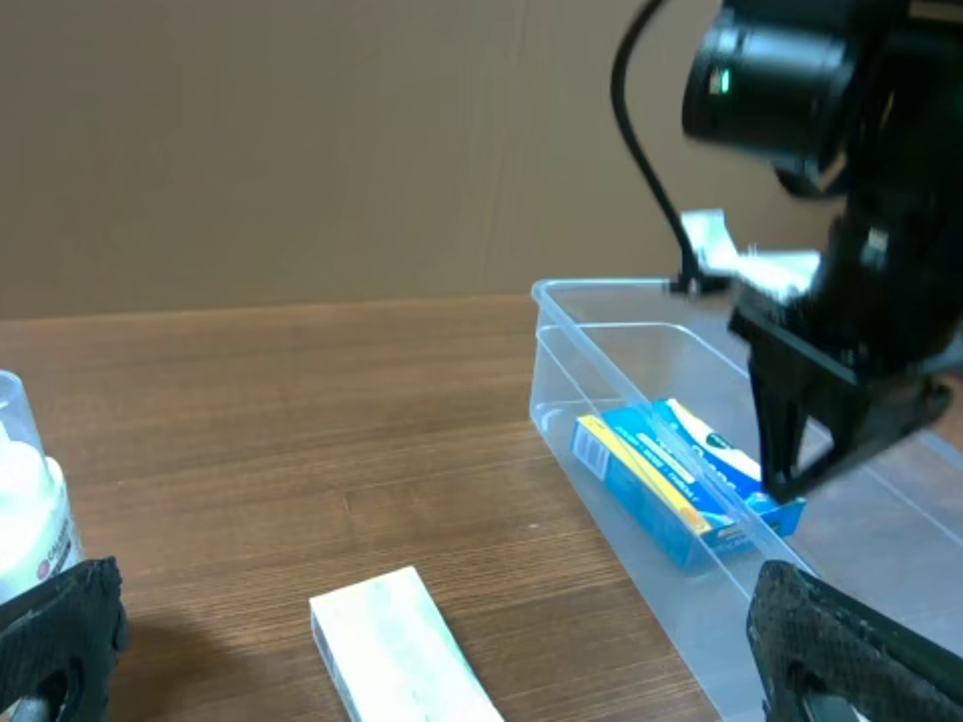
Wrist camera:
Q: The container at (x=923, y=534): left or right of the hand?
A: right
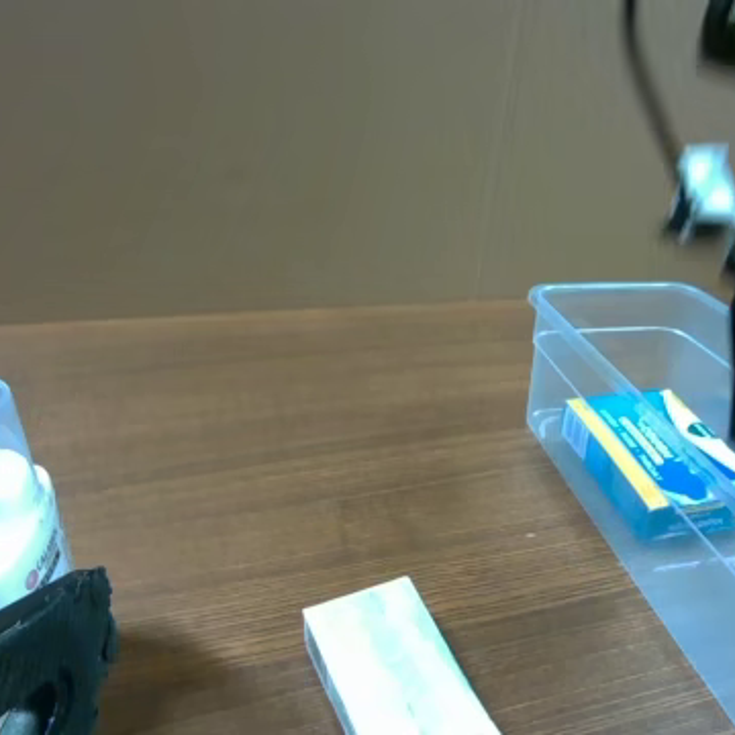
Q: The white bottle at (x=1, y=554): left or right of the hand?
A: left
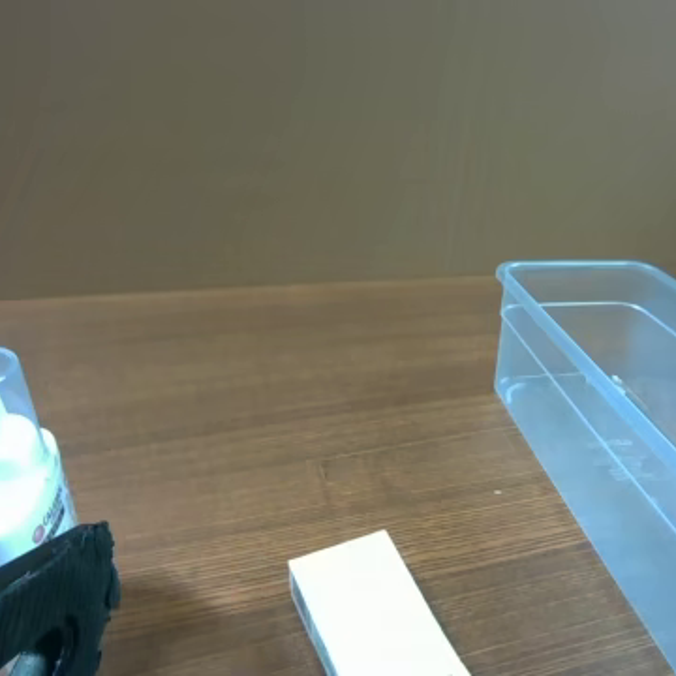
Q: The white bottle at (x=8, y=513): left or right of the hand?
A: left
